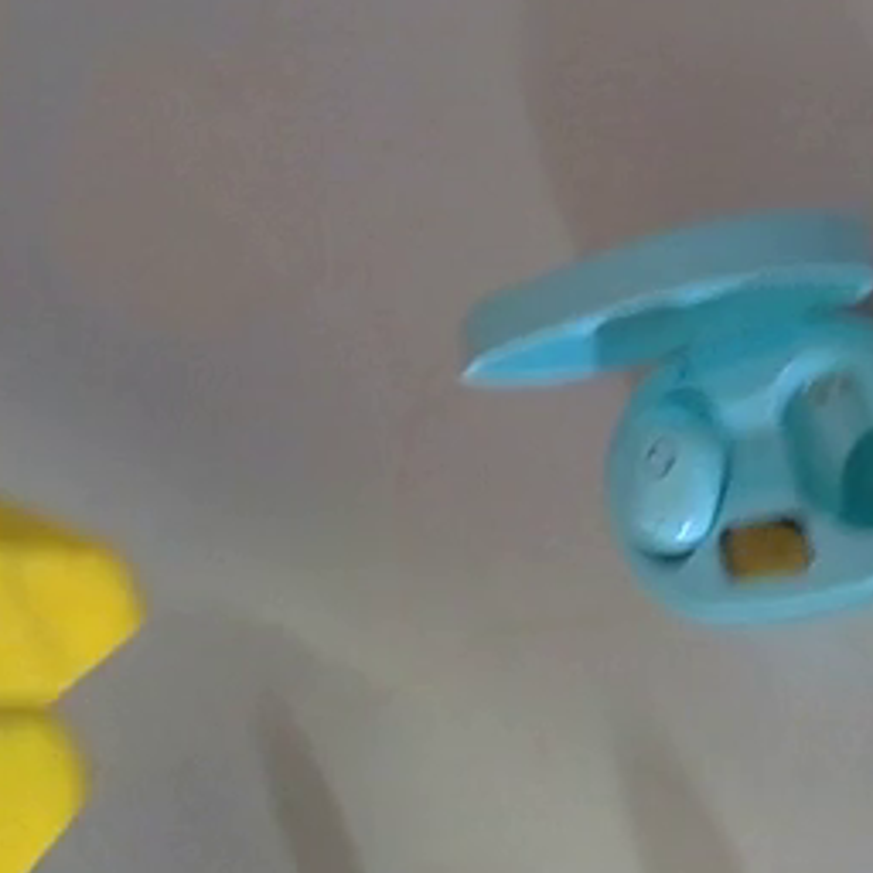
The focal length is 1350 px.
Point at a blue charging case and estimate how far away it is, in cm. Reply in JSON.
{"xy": [792, 448], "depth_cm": 18.5}
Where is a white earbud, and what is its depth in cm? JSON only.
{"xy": [666, 455], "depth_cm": 18.9}
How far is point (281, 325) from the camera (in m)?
0.291
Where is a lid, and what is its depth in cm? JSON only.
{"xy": [642, 301], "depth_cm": 15.8}
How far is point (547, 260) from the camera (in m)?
0.237
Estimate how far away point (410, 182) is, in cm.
26.0
